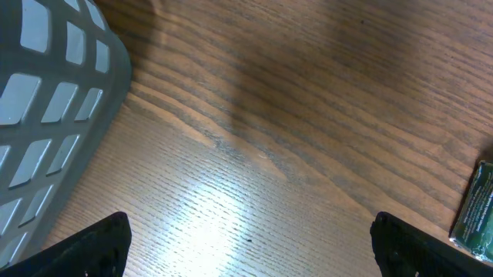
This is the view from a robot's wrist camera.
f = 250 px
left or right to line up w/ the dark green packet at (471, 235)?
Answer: Right
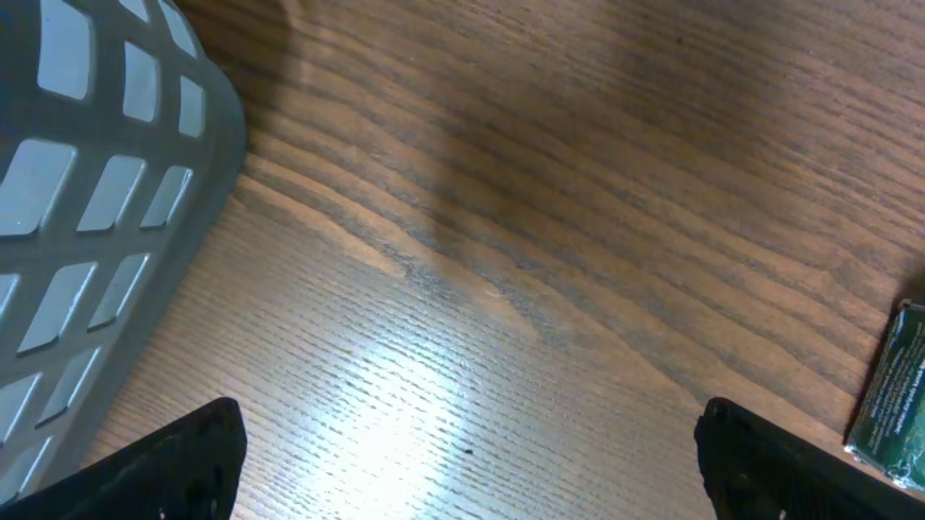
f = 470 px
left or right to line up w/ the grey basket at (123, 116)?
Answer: Left
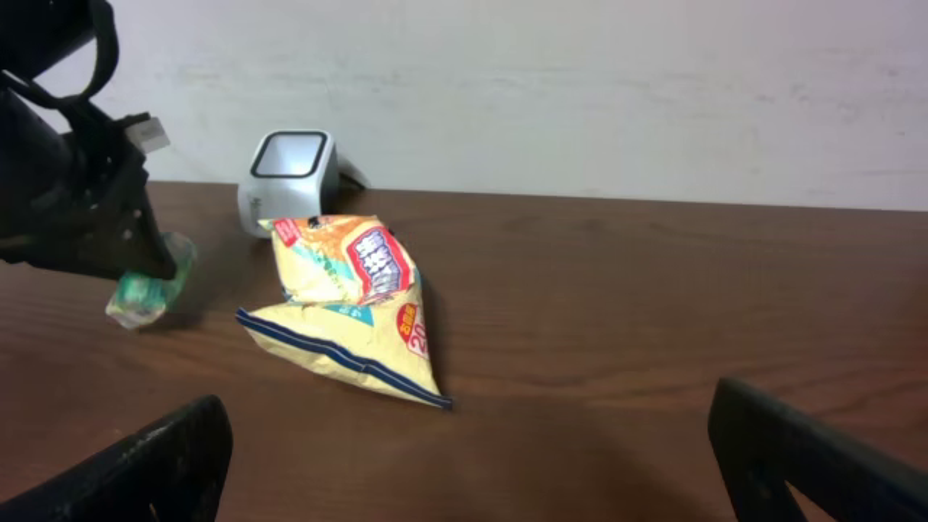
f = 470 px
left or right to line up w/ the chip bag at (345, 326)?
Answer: Left
